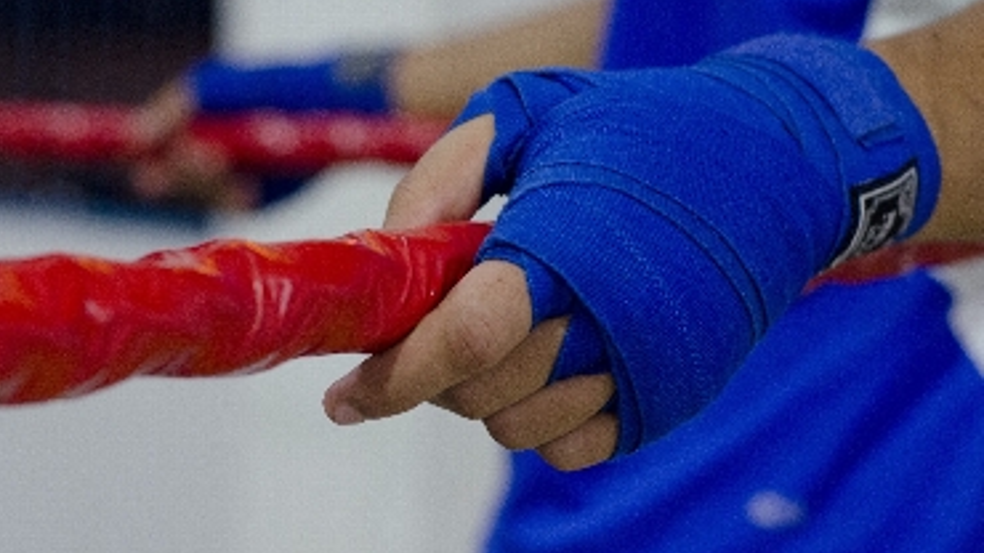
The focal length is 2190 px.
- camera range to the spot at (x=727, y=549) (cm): 104
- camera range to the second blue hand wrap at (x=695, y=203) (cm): 70
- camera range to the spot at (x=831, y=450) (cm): 102
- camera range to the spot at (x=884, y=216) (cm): 78
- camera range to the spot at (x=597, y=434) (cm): 72
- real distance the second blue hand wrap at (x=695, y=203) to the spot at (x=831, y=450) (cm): 35
